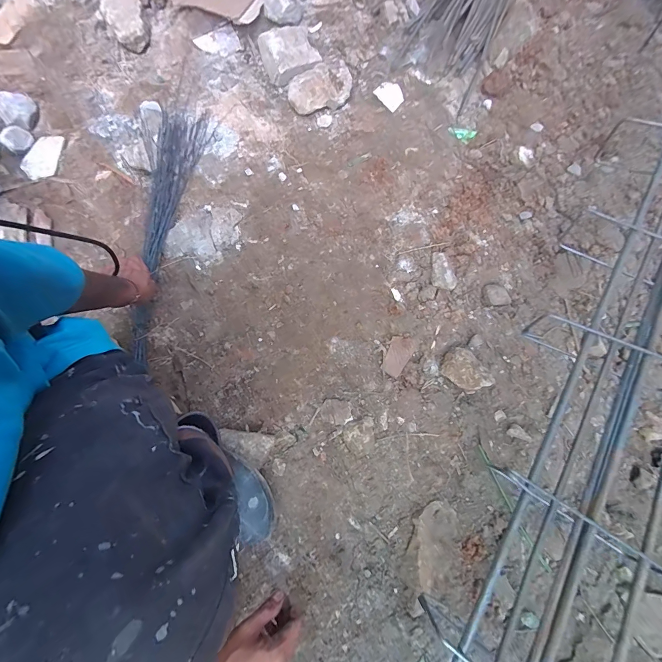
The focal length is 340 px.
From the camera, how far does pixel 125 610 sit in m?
0.143

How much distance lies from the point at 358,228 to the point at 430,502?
0.534m

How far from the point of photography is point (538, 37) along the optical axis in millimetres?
834

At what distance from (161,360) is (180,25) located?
2.618 ft

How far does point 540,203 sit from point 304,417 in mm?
690

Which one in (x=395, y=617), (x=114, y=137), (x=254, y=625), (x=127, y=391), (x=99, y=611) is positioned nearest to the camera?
(x=99, y=611)

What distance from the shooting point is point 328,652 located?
1.750ft

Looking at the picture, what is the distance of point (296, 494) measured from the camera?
57.8cm

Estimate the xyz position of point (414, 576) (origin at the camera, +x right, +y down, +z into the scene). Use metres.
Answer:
(0.132, 0.387, 0.535)

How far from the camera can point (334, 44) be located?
0.801 metres

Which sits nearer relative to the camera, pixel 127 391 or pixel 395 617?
pixel 127 391

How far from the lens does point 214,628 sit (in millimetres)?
165

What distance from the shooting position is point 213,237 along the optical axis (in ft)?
2.200

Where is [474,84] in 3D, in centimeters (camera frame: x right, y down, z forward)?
(34.3, -59.0, 81.4)

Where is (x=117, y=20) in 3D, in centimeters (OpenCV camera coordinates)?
(-47.5, -69.2, 75.6)

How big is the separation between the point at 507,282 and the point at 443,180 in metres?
0.267

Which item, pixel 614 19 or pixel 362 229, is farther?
pixel 614 19

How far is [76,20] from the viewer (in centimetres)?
79.7

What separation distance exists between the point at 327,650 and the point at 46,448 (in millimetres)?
566

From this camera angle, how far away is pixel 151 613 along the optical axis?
14.7 centimetres

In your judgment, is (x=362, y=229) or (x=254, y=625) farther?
(x=362, y=229)

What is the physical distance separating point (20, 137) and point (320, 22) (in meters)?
0.719

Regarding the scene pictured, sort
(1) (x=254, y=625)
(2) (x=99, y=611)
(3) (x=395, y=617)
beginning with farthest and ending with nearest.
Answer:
(3) (x=395, y=617) > (1) (x=254, y=625) > (2) (x=99, y=611)
